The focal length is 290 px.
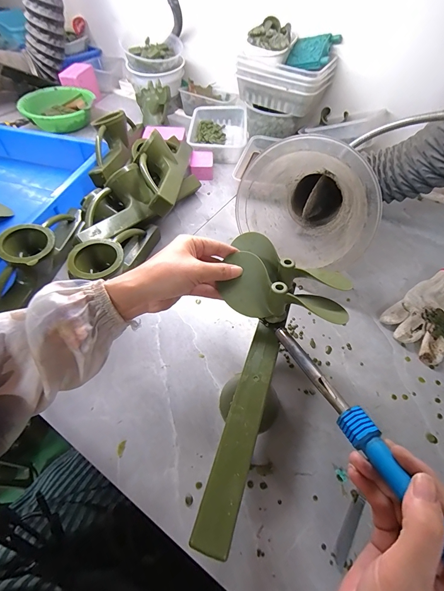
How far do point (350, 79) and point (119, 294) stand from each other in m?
0.781

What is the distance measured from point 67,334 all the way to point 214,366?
22.3cm

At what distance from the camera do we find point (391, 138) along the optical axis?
2.244 feet

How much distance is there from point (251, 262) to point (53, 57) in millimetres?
1038

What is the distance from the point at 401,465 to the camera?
214 millimetres

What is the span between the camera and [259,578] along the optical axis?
300 millimetres

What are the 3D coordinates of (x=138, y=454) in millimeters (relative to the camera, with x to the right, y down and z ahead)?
(-103, 197, 365)

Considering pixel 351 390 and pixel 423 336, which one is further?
pixel 423 336

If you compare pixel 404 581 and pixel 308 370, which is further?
pixel 308 370

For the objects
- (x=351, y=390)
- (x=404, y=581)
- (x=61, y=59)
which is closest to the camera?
(x=404, y=581)

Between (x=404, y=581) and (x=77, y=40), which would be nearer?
(x=404, y=581)

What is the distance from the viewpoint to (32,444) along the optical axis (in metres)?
1.011

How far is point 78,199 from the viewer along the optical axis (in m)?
0.593

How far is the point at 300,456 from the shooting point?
0.366 meters

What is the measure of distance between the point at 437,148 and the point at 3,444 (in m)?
0.708

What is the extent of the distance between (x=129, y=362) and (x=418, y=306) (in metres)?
0.473

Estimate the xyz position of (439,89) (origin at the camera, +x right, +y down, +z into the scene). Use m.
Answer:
(0.468, -0.445, 0.630)

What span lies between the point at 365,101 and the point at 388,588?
88.3 cm

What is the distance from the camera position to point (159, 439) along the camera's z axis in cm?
37.5

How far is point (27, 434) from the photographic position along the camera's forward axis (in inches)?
39.60

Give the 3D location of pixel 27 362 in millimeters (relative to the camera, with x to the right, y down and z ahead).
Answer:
(-183, 63, 276)

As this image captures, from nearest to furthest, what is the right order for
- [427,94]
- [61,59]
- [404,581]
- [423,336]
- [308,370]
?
[404,581], [308,370], [423,336], [427,94], [61,59]

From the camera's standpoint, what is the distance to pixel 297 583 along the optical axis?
0.299 meters
